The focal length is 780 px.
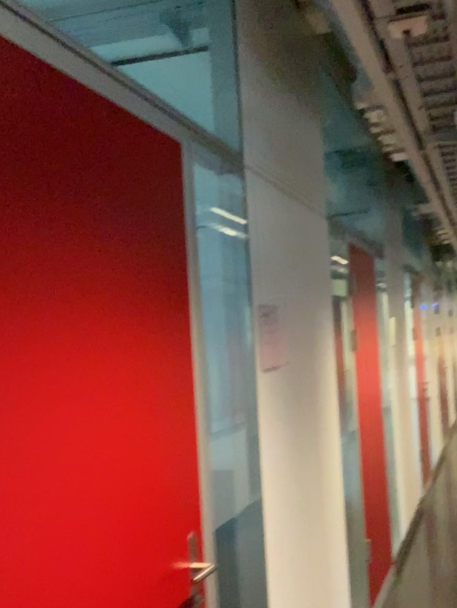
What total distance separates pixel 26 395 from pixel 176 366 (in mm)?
614

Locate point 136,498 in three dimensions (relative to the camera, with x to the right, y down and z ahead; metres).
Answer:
(-0.19, 0.41, 1.62)

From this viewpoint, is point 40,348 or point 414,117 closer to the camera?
point 40,348

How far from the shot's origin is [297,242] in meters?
3.13

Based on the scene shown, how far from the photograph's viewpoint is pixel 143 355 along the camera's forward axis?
5.58 ft

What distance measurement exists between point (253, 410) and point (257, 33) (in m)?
1.32

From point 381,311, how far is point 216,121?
2.57 meters

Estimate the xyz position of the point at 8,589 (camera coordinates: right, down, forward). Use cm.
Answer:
(-33, 43, 119)

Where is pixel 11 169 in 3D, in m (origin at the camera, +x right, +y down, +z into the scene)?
(-0.35, -0.22, 1.28)

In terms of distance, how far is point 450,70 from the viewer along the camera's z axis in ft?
7.26

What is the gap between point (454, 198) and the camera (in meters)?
4.03

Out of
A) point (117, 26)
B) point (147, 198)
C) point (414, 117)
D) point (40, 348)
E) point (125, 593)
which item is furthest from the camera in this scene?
point (117, 26)

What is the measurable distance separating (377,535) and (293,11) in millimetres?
2964

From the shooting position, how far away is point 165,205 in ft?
6.17

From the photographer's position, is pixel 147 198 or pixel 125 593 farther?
pixel 147 198

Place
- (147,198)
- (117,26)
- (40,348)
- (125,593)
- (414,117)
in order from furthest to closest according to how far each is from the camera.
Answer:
(117,26) > (414,117) > (147,198) > (125,593) > (40,348)

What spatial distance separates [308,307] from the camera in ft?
10.6

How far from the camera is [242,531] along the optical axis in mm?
2347

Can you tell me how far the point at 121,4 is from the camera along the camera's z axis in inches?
126

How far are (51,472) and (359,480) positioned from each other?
128 inches

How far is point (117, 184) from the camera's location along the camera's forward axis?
1652mm

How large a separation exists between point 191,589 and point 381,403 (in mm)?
3010
